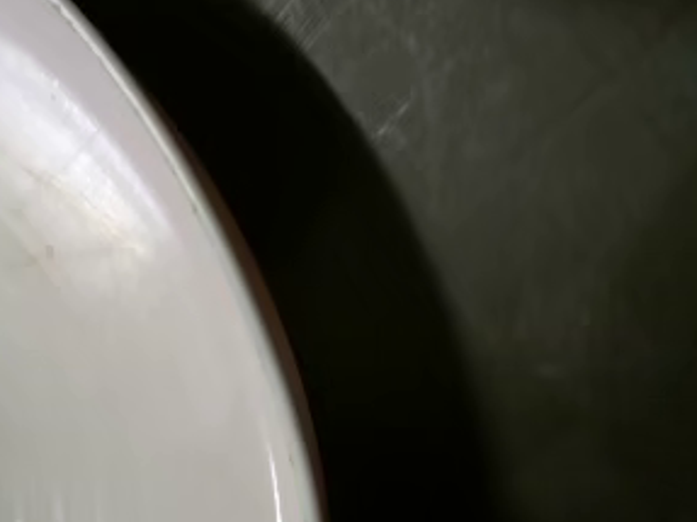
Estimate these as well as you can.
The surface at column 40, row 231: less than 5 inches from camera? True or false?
True.

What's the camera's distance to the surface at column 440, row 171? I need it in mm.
87 millimetres.

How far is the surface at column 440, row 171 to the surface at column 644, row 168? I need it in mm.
21 millimetres.

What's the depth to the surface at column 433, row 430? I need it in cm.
9.2 centimetres.

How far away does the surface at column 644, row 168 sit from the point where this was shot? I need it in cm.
7.8 centimetres.

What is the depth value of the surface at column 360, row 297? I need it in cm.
9.3 centimetres.

